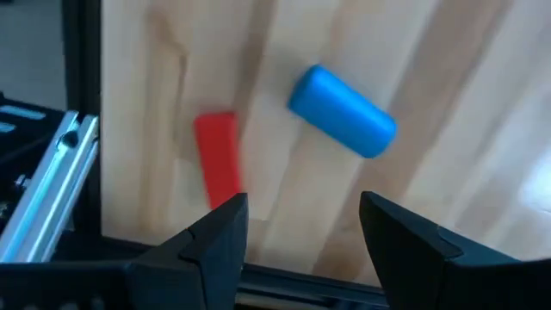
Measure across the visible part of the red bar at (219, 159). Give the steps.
Physical size ≈ 2.6 cm
Edge pixels: (201, 162), (238, 158)
Apparent size = √((238 - 201)² + (162 - 158)²) = 37 px
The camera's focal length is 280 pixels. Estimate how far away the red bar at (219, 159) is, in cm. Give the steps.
Distance from the camera = focal length × physical size / apparent size = 280 × 2.6 / 37 = 19.7 cm
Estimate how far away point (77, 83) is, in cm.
17.7
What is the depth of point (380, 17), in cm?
16.3
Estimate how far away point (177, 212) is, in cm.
22.4
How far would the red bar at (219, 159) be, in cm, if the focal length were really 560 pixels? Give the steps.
Distance from the camera = focal length × physical size / apparent size = 560 × 2.6 / 37 = 39.4 cm
